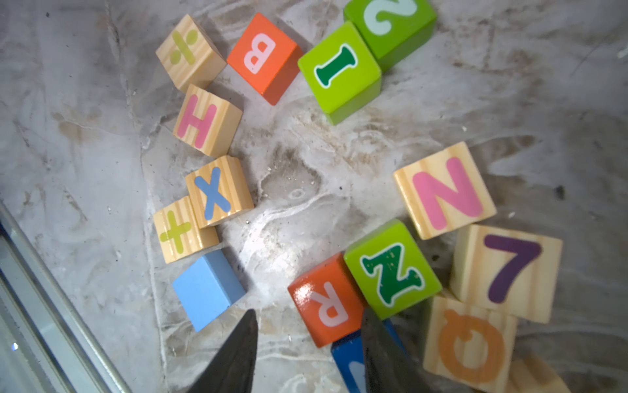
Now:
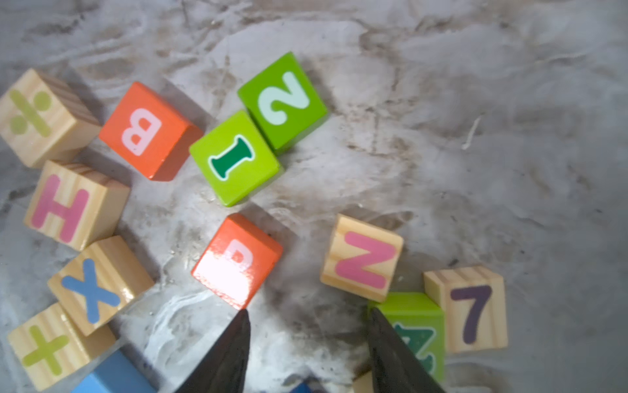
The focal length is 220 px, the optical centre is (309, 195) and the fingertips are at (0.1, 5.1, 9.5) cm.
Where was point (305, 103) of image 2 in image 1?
[413, 10]
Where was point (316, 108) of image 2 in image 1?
[423, 14]
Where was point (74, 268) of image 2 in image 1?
[205, 172]
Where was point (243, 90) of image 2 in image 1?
[349, 6]
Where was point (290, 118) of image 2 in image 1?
[395, 27]
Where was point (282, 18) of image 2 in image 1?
out of view
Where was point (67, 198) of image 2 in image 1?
[201, 112]
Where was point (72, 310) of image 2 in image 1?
[196, 205]
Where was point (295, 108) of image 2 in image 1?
[401, 16]
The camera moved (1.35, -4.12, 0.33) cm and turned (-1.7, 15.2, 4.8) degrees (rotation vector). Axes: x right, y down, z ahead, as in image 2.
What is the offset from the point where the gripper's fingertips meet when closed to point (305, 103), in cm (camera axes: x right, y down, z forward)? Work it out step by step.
Match in image 1: (413, 10)
Lens distortion: small
Corrected for the turn = (413, 10) rotated by (1.7, -15.2, -4.8) degrees = (335, 8)
Disparity in y = 8 - 103 = -95 px
Pixels from centre = 8 - 195 = -187 px
Depth = (focal length × move down - pixels from centre × move ahead) / disparity = (220 × (-4.12) - (-187) × 0.33) / (-95) = (-906.4 - (-61.71)) / (-95) = -844.69 / (-95) = 8.9 cm
Right of the camera ≈ -0.1 cm
Down from the camera ≈ -3.4 cm
Offset = (right, down, depth) - fingertips = (-0.1, -3.4, 8.9) - (0.1, 5.1, 9.5) = (-0.2, -8.5, -0.6) cm
If I closed now, would that point be between the fingertips? no
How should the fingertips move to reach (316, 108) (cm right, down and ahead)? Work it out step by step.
Match in image 1: (423, 14)
Lens distortion: small
Corrected for the turn = (423, 14) rotated by (1.7, -15.2, -4.8) degrees = (344, 13)
Disparity in y = 13 - 108 = -95 px
Pixels from centre = 13 - 195 = -182 px
Depth = (focal length × move down - pixels from centre × move ahead) / disparity = (220 × (-4.12) - (-182) × 0.33) / (-95) = (-906.4 - (-60.06)) / (-95) = -846.34 / (-95) = 8.9 cm
Right of the camera ≈ 0.3 cm
Down from the camera ≈ -3.3 cm
Offset = (right, down, depth) - fingertips = (0.3, -3.3, 8.9) - (0.1, 5.1, 9.5) = (0.2, -8.4, -0.6) cm
If I closed now, would that point be between the fingertips? no
